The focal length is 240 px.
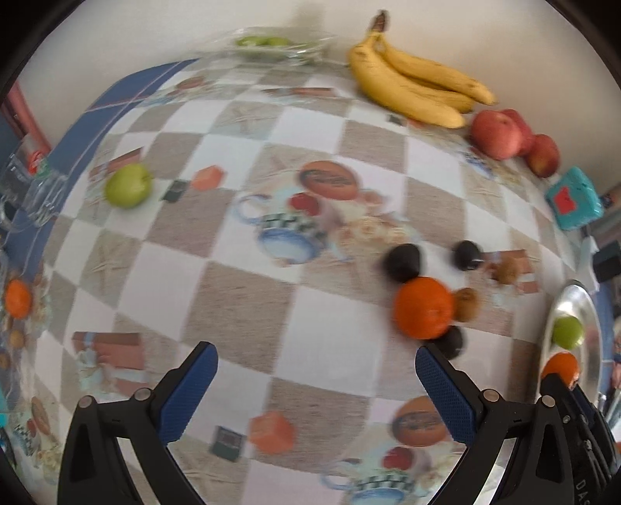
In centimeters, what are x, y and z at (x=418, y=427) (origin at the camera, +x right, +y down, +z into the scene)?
(7.4, 10.9, 13.1)

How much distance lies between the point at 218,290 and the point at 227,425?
0.09 metres

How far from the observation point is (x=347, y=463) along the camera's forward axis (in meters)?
0.12

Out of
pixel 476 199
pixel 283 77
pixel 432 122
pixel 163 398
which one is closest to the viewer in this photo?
pixel 163 398

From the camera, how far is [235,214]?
17.1cm

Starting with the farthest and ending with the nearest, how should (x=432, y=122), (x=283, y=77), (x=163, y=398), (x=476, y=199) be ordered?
1. (x=283, y=77)
2. (x=432, y=122)
3. (x=476, y=199)
4. (x=163, y=398)

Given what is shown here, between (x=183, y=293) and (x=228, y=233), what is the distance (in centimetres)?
5.5

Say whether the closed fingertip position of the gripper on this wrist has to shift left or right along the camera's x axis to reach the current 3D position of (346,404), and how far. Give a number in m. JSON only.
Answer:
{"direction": "right", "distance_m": 0.020}

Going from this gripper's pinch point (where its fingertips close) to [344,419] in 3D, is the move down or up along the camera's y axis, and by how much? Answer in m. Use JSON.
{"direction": "down", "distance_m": 0.059}

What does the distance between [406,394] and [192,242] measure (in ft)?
0.62

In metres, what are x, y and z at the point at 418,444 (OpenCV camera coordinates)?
(0.074, 0.122, 0.127)

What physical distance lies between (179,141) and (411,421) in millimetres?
322

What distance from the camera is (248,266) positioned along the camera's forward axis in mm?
159

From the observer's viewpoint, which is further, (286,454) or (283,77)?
(283,77)

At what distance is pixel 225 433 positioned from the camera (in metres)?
0.12

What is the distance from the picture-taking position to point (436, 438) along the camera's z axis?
0.13 meters

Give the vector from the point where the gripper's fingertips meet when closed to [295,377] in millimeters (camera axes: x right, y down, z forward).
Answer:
(-12, 30, 8)

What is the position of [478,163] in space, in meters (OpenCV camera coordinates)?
(0.200, -0.134, 0.217)

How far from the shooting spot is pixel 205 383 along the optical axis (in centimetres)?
8.9

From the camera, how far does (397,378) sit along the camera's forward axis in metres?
0.14

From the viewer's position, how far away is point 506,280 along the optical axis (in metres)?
0.16

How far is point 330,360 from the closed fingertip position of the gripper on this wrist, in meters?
0.03

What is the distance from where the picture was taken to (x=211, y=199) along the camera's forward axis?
17.4 centimetres

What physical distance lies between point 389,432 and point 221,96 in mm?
377

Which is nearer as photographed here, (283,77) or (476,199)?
(476,199)

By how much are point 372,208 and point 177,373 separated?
17.0cm

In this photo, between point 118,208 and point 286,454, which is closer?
point 286,454
